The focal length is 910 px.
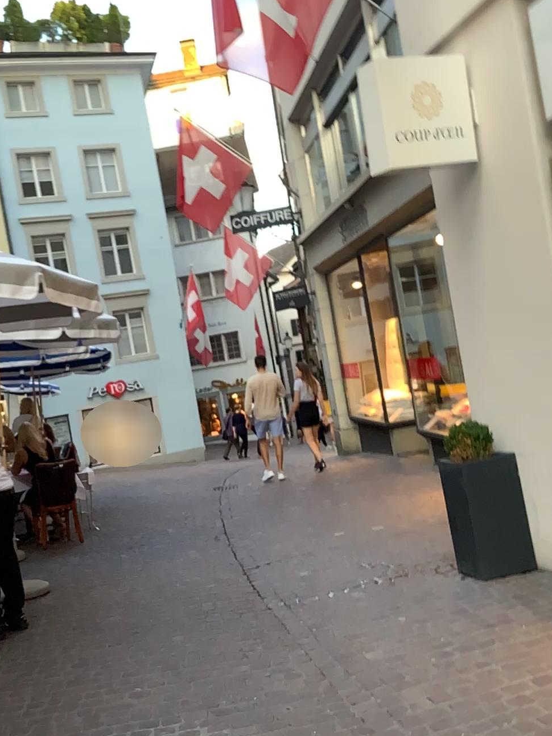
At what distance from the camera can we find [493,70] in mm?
5014

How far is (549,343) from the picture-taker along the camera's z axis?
15.6 ft

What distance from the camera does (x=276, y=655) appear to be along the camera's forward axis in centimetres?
454

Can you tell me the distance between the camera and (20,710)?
4.26 meters

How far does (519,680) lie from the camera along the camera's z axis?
12.3ft

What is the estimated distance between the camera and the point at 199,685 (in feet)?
14.0

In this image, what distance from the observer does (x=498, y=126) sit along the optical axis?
5.02 meters

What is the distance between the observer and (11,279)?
12.4 ft
